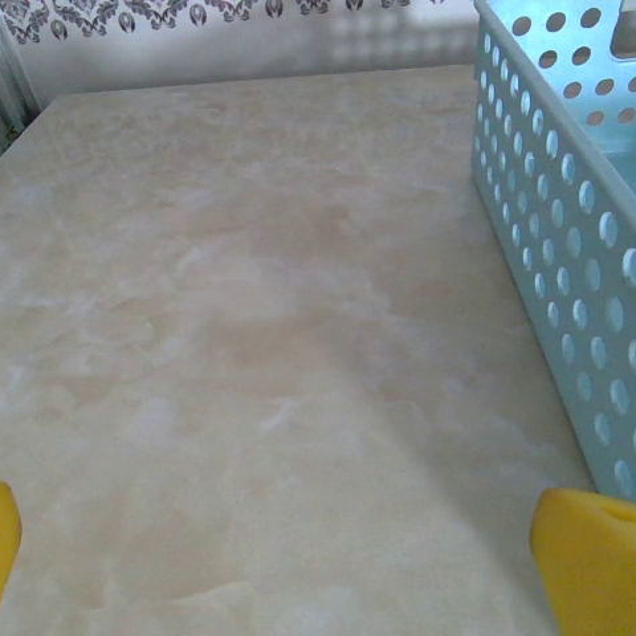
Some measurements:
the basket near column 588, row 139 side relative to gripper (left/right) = right
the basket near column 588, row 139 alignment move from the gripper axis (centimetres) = 9 right / 5 up
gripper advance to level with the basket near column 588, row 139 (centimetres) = 8
